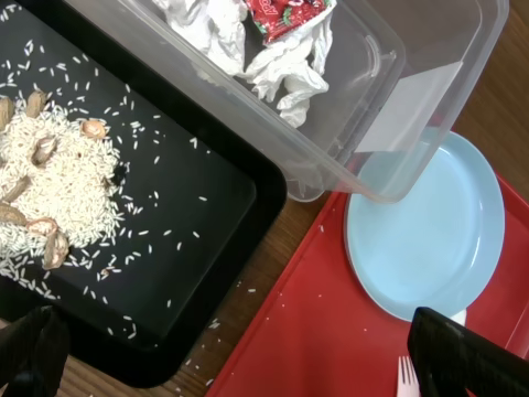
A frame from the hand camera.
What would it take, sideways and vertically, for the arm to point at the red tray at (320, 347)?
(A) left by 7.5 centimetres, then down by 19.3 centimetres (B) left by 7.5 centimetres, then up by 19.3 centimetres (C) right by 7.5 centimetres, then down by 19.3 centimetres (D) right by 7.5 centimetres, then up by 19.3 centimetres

C

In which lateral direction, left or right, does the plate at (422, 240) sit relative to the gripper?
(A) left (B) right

B

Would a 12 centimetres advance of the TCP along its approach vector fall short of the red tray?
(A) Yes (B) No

A

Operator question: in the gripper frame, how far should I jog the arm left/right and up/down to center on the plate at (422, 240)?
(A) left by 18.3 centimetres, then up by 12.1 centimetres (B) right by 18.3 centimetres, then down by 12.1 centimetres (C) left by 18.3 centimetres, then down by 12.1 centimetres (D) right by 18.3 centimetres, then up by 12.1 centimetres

B

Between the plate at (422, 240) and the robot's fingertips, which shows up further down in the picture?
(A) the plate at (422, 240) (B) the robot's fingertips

B

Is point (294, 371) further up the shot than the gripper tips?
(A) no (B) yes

A

